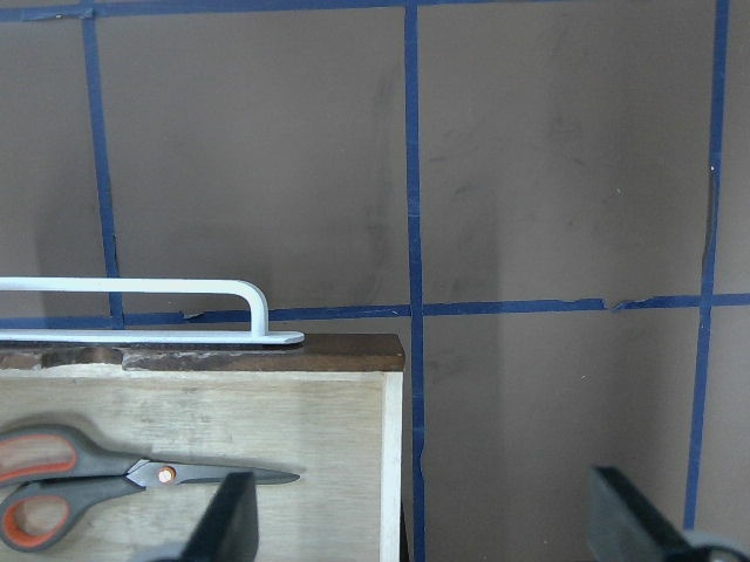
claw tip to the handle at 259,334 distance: 6.3 inches
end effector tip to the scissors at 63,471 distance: 10.6 inches
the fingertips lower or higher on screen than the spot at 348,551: higher
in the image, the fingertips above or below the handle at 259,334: below
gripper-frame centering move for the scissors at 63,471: left: 8.0 inches and down: 2.8 inches
